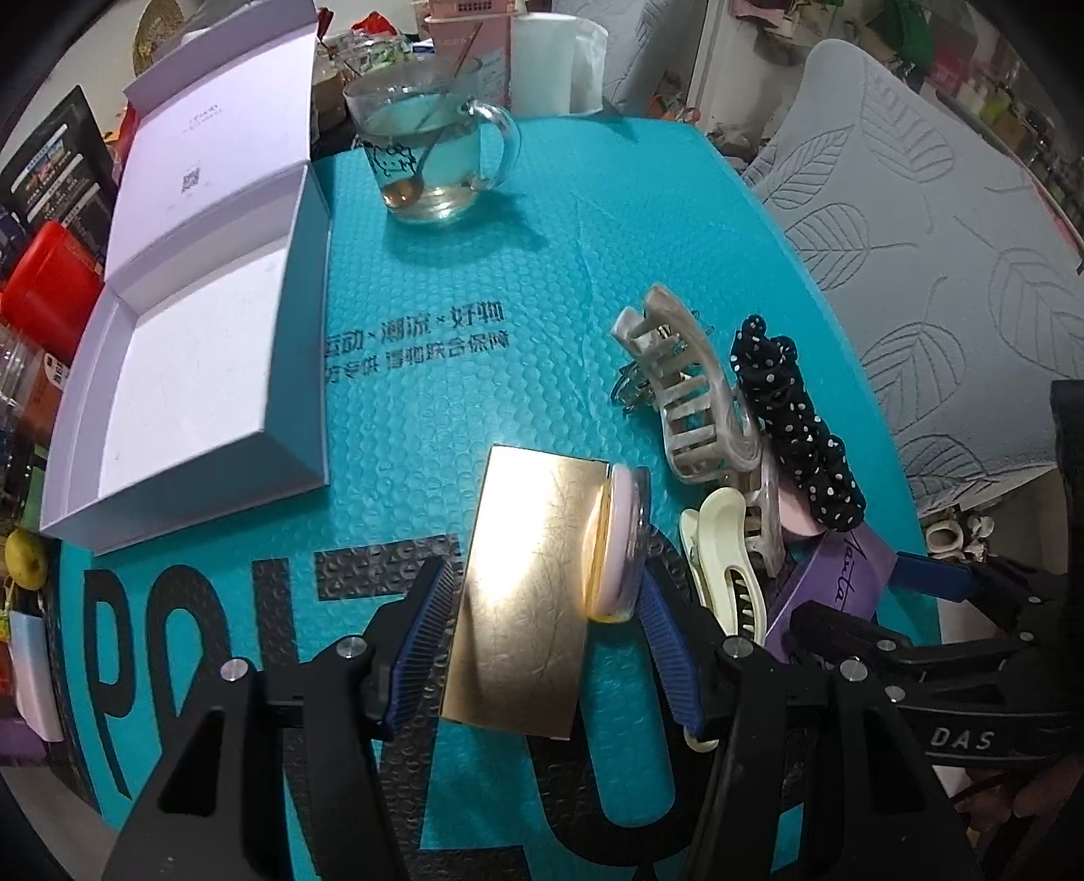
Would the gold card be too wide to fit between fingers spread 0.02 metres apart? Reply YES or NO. YES
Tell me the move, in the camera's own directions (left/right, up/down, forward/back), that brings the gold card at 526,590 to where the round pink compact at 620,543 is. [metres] 0.026 right, 0.016 up, 0.008 back
